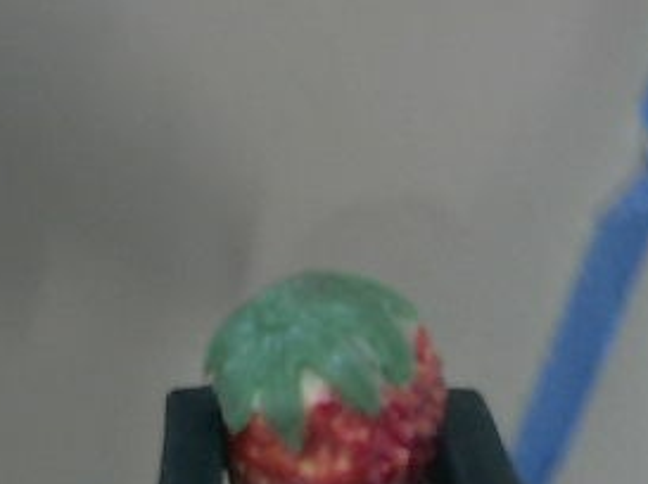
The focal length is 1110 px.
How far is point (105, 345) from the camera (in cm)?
17.9
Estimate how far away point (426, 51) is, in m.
0.164
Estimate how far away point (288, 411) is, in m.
0.138
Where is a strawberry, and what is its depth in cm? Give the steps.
Location: (324, 430)
Edge pixels: (227, 426), (441, 373)
Size in the image = √((441 - 227)² + (426 - 373)²) = 220 px
Physical size ≈ 2.9 cm
Distance = focal length × physical size / size in the image = 1110 × 2.9 / 220 = 14.6 cm
